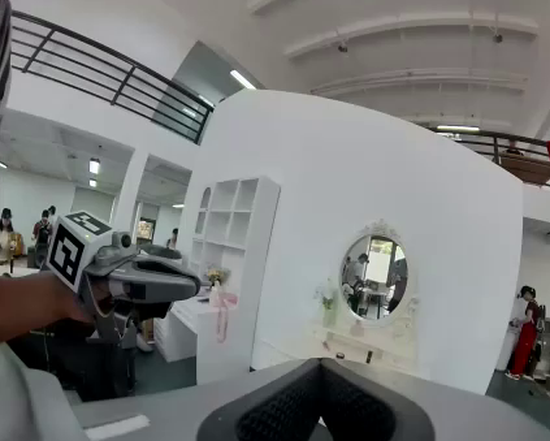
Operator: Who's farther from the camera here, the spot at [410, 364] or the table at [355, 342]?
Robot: the table at [355, 342]
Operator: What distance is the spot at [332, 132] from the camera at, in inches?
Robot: 68.3 inches
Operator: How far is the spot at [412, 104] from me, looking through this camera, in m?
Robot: 4.135 metres
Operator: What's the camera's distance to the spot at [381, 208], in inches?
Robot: 49.1 inches
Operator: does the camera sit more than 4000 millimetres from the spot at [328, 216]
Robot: no
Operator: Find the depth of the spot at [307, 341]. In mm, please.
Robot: 1105 millimetres
